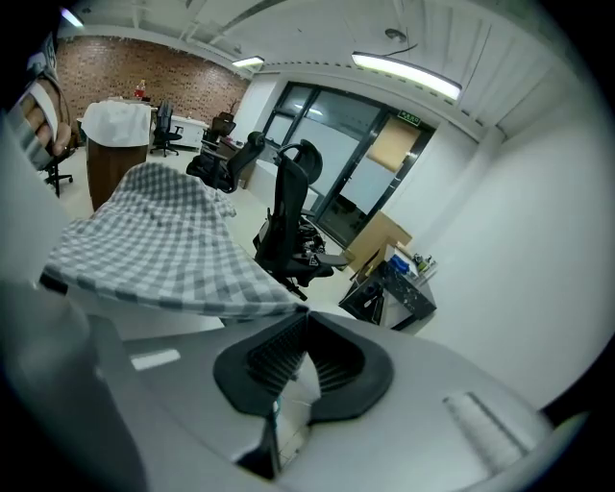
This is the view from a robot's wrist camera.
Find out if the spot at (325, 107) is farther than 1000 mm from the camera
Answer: yes
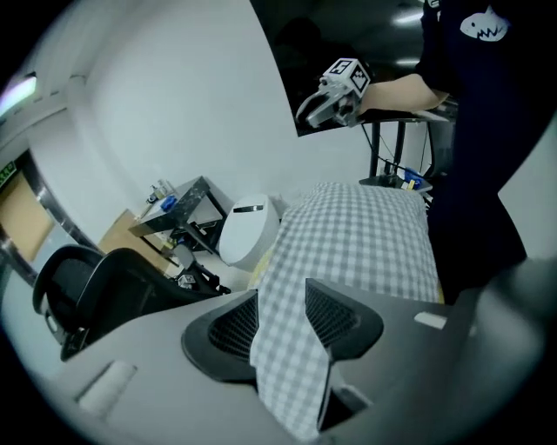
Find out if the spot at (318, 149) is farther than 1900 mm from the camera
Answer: no
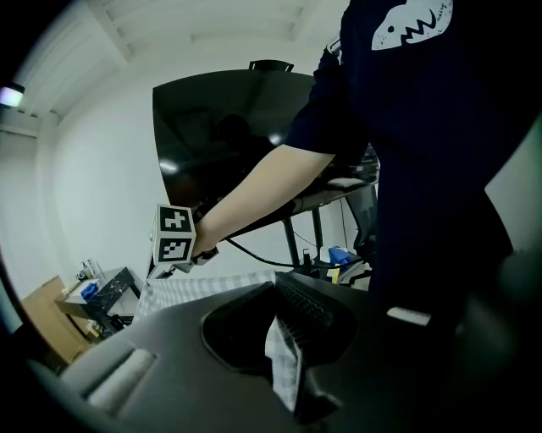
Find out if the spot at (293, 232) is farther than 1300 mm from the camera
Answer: no
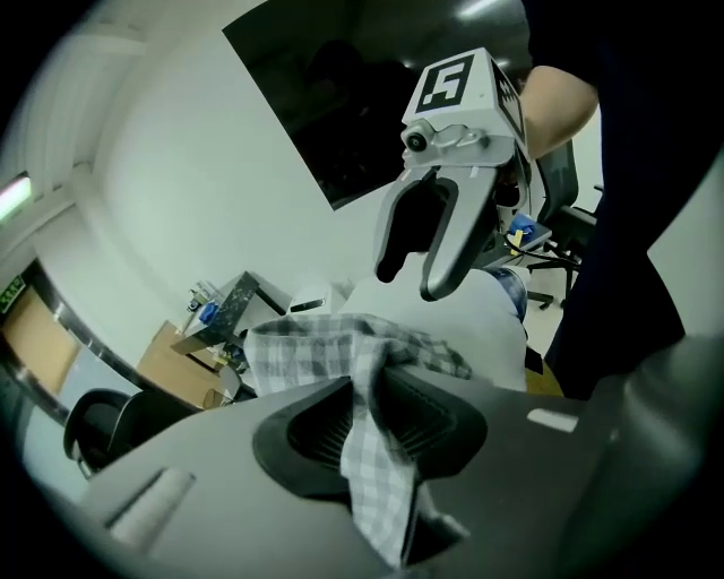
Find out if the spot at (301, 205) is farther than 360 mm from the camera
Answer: yes
